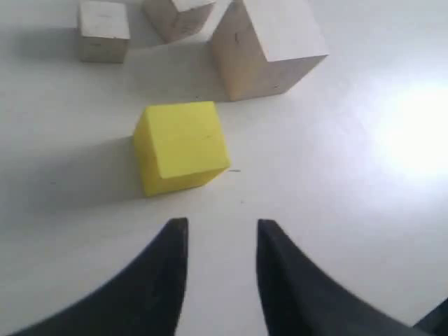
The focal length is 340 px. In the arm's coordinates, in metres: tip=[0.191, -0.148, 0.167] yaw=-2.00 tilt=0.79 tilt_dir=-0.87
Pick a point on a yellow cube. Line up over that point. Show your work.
Yellow cube: pixel (180, 150)
Spot straight below the gripper: (131, 262)
Gap right in the picture ≈ 0.020 m
Gap up in the picture ≈ 0.079 m
Picture right, in the arm's axes = (cos(yaw), sin(yaw)) = (cos(-2.00), sin(-2.00)) = (-0.416, -0.909)
Picture up, in the arm's axes = (-sin(yaw), cos(yaw)) = (0.909, -0.416)
Move = gap right × picture right + gap up × picture up = 0.020 × (-0.416, -0.909) + 0.079 × (0.909, -0.416) = (0.063, -0.051) m
Goal = tip + move = (0.191, -0.148) + (0.063, -0.051) = (0.254, -0.199) m
Length of the move = √(0.063² + (-0.051)²) = 0.081 m
Lined up before moving (within 0.02 m)? 0.081 ≥ 0.02, so no
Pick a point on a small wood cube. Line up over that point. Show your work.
Small wood cube: pixel (268, 42)
Spot straight below the gripper: (131, 262)
Gap right in the picture ≈ 0.093 m
Gap up in the picture ≈ 0.192 m
Picture right, in the arm's axes = (cos(yaw), sin(yaw)) = (cos(-2.00), sin(-2.00)) = (-0.416, -0.909)
Picture up, in the arm's axes = (-sin(yaw), cos(yaw)) = (0.909, -0.416)
Move = gap right × picture right + gap up × picture up = 0.093 × (-0.416, -0.909) + 0.192 × (0.909, -0.416) = (0.136, -0.164) m
Goal = tip + move = (0.191, -0.148) + (0.136, -0.164) = (0.327, -0.312) m
Length of the move = √(0.136² + (-0.164)²) = 0.213 m
Lined up before moving (within 0.02 m)? 0.213 ≥ 0.02, so no
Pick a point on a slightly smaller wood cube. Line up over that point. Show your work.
Slightly smaller wood cube: pixel (103, 24)
Spot straight below the gripper: (131, 262)
Gap right in the picture ≈ -0.048 m
Gap up in the picture ≈ 0.196 m
Picture right, in the arm's axes = (cos(yaw), sin(yaw)) = (cos(-2.00), sin(-2.00)) = (-0.416, -0.909)
Picture up, in the arm's axes = (-sin(yaw), cos(yaw)) = (0.909, -0.416)
Move = gap right × picture right + gap up × picture up = -0.048 × (-0.416, -0.909) + 0.196 × (0.909, -0.416) = (0.198, -0.038) m
Goal = tip + move = (0.191, -0.148) + (0.198, -0.038) = (0.389, -0.186) m
Length of the move = √(0.198² + (-0.038)²) = 0.202 m
Lined up before moving (within 0.02 m)? 0.202 ≥ 0.02, so no
